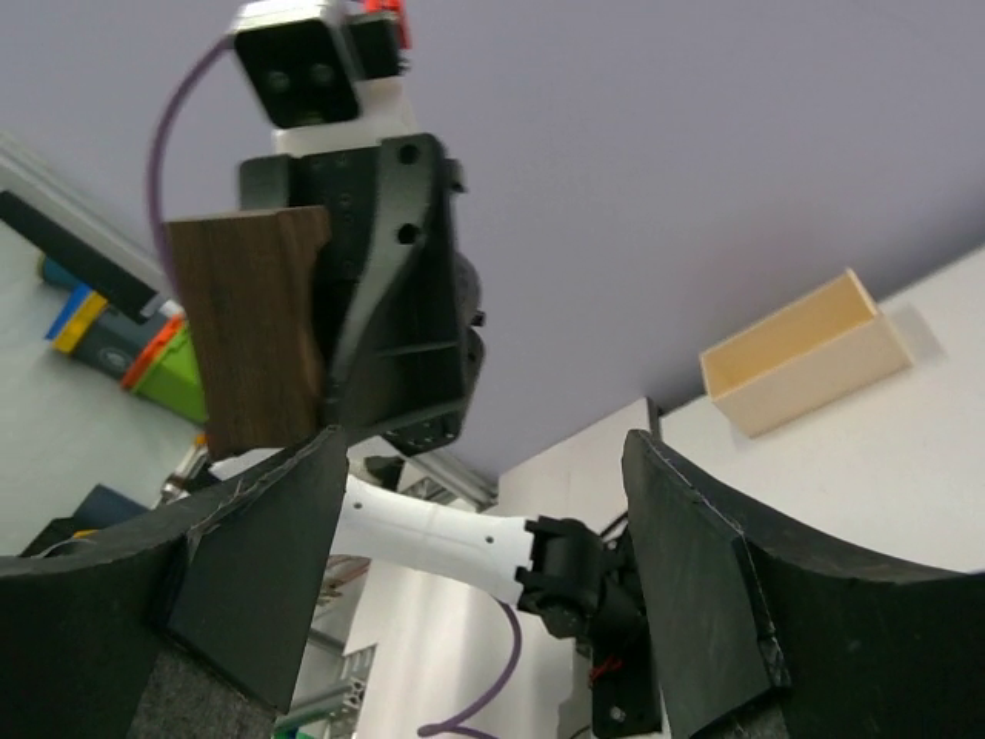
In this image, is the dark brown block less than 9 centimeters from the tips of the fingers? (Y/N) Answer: Y
